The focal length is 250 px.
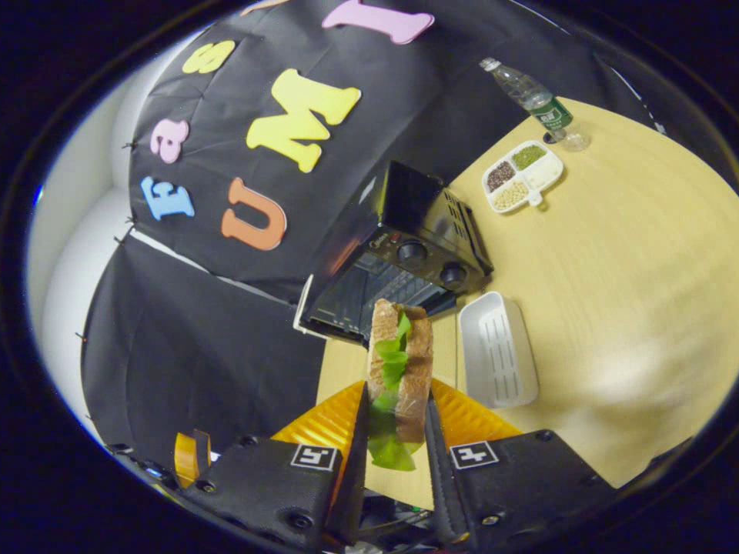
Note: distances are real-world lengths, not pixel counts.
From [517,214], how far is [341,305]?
43.9cm

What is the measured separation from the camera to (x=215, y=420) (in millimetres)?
842

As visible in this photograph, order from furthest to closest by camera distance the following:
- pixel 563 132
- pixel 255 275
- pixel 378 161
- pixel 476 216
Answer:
pixel 255 275
pixel 378 161
pixel 476 216
pixel 563 132

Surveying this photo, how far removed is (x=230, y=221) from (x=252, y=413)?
39.59 inches

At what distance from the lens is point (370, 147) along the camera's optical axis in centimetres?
60.7

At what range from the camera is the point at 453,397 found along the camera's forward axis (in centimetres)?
10.6

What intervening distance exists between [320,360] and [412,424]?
1.245 metres

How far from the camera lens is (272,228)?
855 millimetres

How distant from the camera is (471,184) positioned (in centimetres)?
49.2

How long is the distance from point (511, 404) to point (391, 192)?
340 mm

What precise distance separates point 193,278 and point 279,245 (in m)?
0.540

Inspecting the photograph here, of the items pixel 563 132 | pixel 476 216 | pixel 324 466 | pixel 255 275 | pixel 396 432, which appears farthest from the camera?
pixel 255 275

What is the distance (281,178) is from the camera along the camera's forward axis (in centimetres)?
71.7

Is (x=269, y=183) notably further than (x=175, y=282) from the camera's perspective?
No

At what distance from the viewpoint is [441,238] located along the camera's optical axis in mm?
307

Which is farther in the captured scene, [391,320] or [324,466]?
[391,320]

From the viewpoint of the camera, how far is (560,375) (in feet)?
0.577

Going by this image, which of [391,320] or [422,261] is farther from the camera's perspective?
[422,261]

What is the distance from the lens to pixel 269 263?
95.5 cm

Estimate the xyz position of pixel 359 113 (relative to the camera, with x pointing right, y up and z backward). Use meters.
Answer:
(-0.038, 0.501, -0.533)

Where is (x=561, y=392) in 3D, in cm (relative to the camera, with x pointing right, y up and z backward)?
(18.7, -13.0, -16.3)

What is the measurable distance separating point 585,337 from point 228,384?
4.408 feet

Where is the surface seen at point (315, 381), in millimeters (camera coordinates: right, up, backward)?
(-285, -609, -1166)
